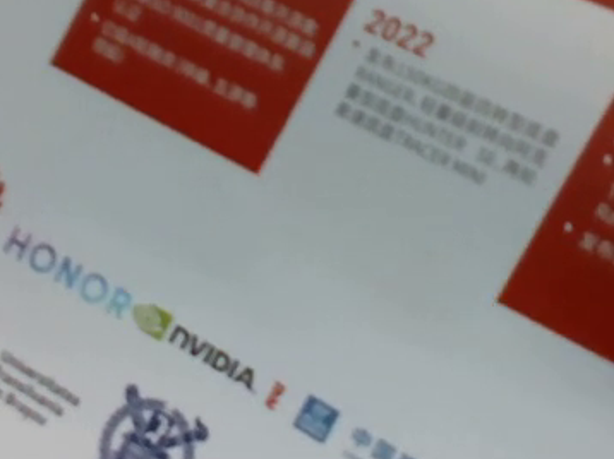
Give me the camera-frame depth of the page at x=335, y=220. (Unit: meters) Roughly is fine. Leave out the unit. 0.19
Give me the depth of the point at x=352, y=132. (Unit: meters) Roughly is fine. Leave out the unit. 0.19
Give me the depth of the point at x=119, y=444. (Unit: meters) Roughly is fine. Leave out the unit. 0.20
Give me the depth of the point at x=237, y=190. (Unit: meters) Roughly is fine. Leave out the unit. 0.20
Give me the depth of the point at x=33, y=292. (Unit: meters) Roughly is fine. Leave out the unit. 0.21
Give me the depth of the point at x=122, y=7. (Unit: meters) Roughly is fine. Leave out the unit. 0.21
